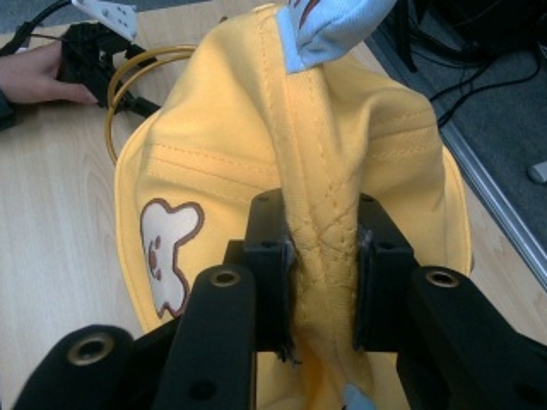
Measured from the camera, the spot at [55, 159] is 46 centimeters away.
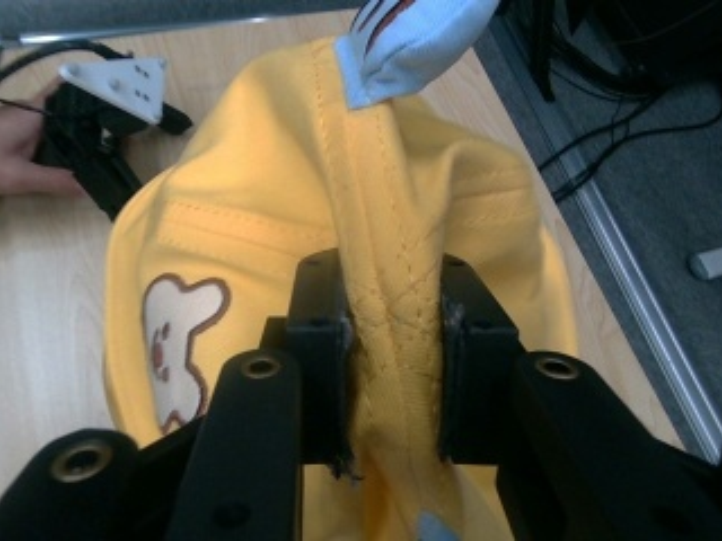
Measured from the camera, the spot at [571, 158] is 142 centimeters away.
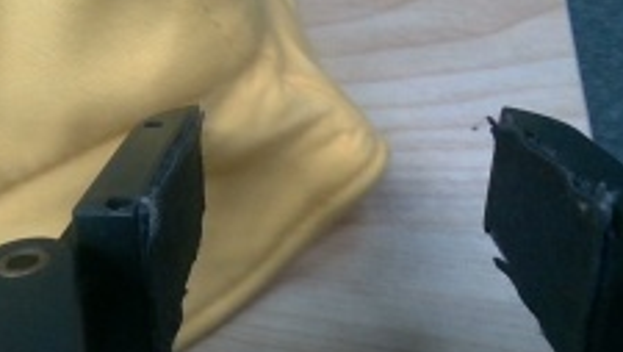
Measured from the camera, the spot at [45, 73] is 10 centimeters away.
